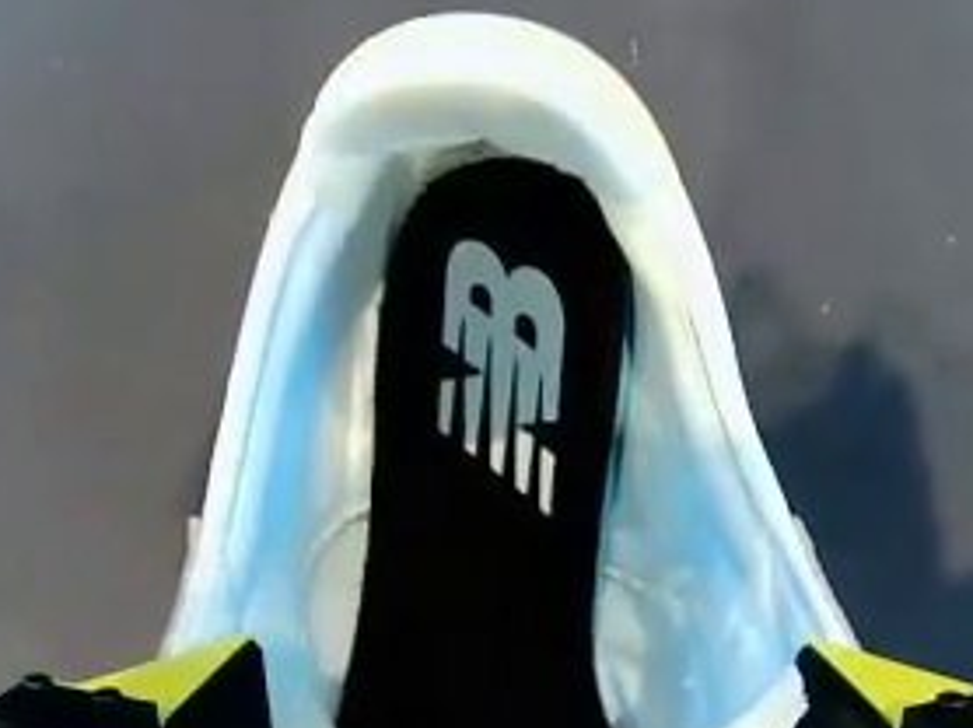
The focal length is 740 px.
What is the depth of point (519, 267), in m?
0.163
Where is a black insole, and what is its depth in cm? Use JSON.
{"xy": [474, 568], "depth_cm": 16.7}
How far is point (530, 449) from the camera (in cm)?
16.6
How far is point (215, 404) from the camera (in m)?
0.205
